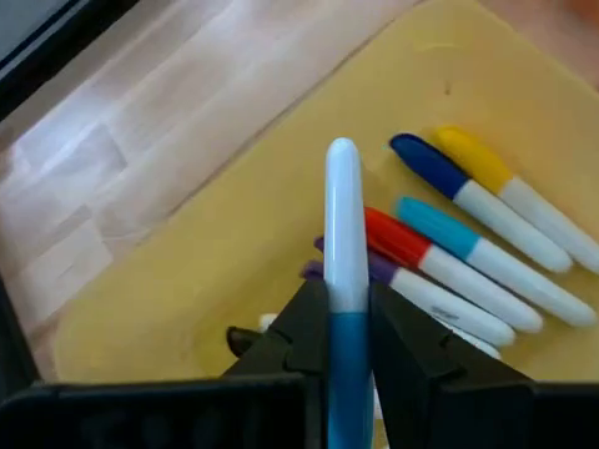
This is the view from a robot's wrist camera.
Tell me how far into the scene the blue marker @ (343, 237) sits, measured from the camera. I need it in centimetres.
10.6 cm, roughly.
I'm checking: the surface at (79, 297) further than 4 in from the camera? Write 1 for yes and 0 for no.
1
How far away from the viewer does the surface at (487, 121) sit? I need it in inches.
Looks like 7.2 in.
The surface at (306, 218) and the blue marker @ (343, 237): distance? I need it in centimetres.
It's about 9.0 cm.
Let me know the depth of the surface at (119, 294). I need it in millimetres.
Its depth is about 216 mm.
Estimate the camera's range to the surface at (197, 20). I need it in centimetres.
Roughly 25.1 cm from the viewpoint.
